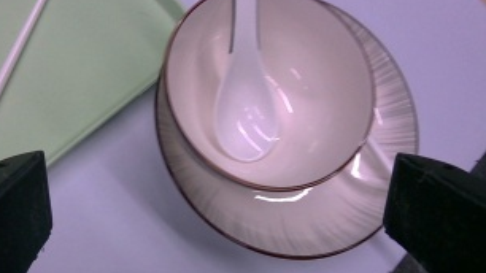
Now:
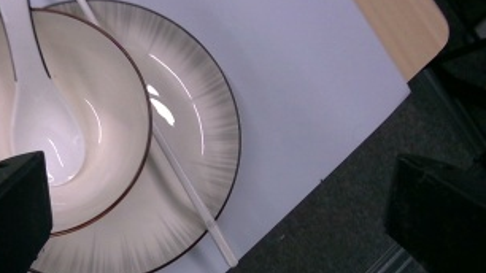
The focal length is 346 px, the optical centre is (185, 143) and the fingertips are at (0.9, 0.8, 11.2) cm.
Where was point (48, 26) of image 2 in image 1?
[264, 1]
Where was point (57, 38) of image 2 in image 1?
[274, 14]
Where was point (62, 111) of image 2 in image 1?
[262, 86]
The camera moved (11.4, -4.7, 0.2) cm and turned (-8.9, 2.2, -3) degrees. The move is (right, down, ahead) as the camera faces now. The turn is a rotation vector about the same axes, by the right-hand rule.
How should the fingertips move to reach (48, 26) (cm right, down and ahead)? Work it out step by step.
Same point in image 1: (264, 1)
Lens distortion: small
With the camera's turn undone = (264, 1) rotated by (8.9, -2.2, 3) degrees = (265, -61)
Shift in x = 265 - 48 = 217 px
Pixels from centre = 265 - 185 = 80 px
Depth = (focal length * move right - pixels from centre * move ahead) / shift = (346 * 11.4 - 80 * 0.2) / 217 = (3944.4 - 16) / 217 = 3928.4 / 217 = 18.1 cm
Right of the camera: about -7.3 cm
Down from the camera: about -6.2 cm
From the fingertips = (right, down, depth) - fingertips = (-7.3, -6.2, 18.1) - (0.9, 0.8, 11.2) = (-8.2, -7.0, 6.9) cm
Would closing now pinch that exact spot? no
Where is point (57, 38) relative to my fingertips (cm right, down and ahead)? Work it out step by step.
Same point in image 1: (274, 14)
Lens distortion: small
With the camera's turn undone = (274, 14) rotated by (8.9, -2.2, 3) degrees = (274, -45)
Shift in x = 274 - 57 = 217 px
Pixels from centre = 274 - 185 = 89 px
Depth = (focal length * move right - pixels from centre * move ahead) / shift = (346 * 11.4 - 89 * 0.2) / 217 = (3944.4 - 17.8) / 217 = 3926.6 / 217 = 18.1 cm
Right of the camera = (x - centre x) * depth / focal length = (57 - 185) * 18.1 / 346 = -6.7 cm
Down from the camera = (y - centre y) * depth / focal length = (38 - 143) * 18.1 / 346 = -5.5 cm
From the fingertips = (right, down, depth) - fingertips = (-6.7, -5.5, 18.1) - (0.9, 0.8, 11.2) = (-7.6, -6.3, 6.9) cm
Would closing now pinch that exact spot? no
